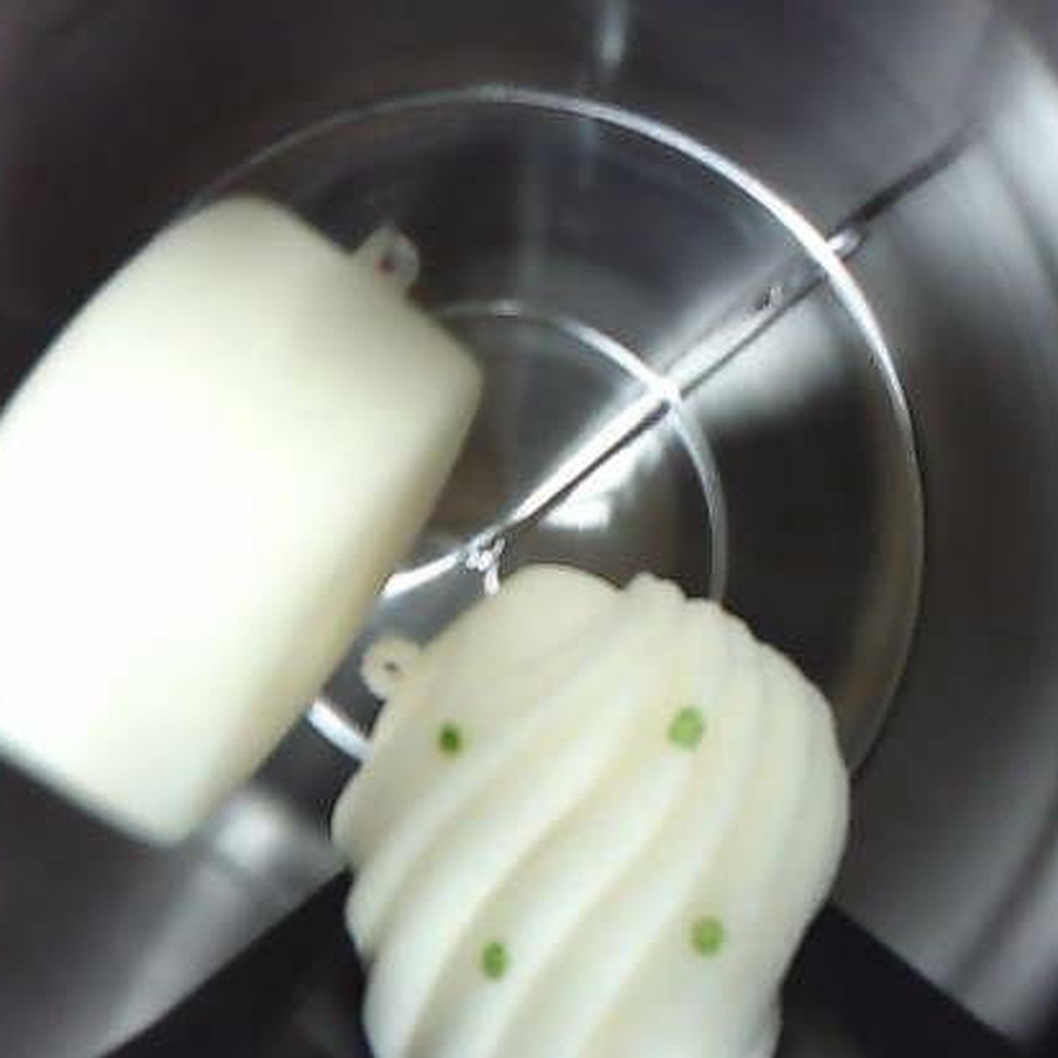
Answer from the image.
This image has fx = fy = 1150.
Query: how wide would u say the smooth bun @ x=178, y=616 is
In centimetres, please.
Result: Approximately 4 centimetres
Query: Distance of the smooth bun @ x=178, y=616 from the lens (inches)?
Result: Approximately 4 inches
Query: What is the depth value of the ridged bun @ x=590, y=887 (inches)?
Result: Approximately 4 inches
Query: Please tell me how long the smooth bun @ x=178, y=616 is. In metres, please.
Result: Approximately 0.06 metres
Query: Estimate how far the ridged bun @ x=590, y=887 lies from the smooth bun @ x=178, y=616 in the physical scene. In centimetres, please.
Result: Approximately 4 centimetres
